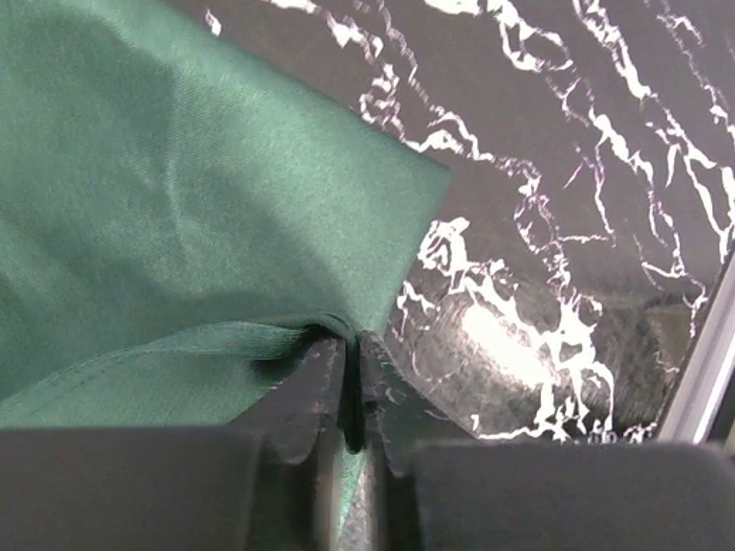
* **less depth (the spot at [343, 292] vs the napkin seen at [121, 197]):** napkin seen at [121, 197]
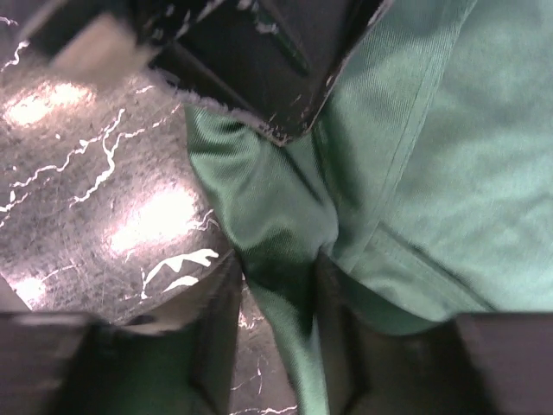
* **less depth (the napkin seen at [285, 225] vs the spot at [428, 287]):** napkin seen at [285, 225]
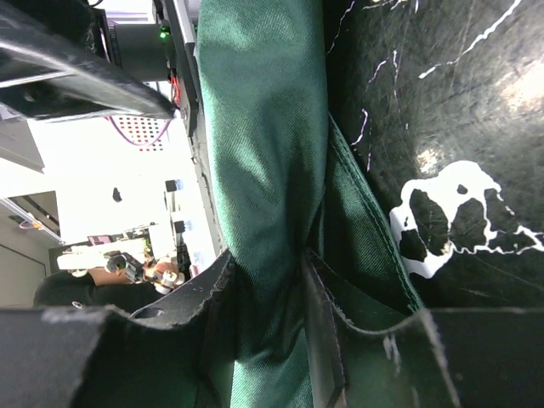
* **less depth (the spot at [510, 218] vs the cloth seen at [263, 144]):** spot at [510, 218]
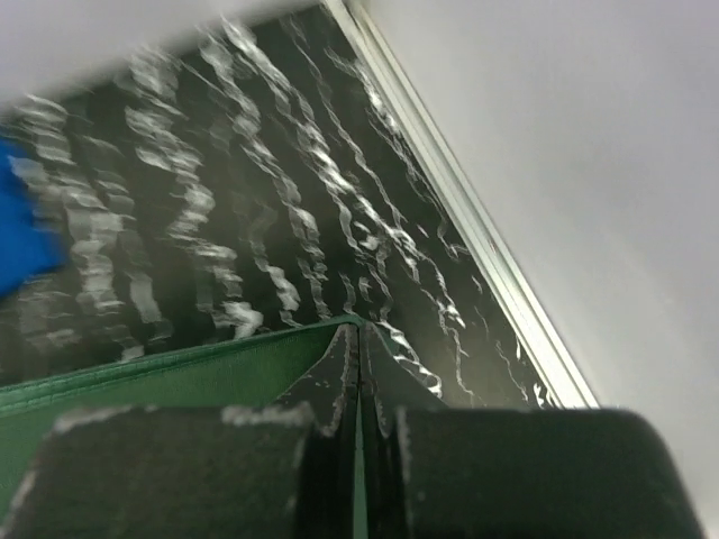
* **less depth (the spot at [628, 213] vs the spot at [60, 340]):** spot at [628, 213]
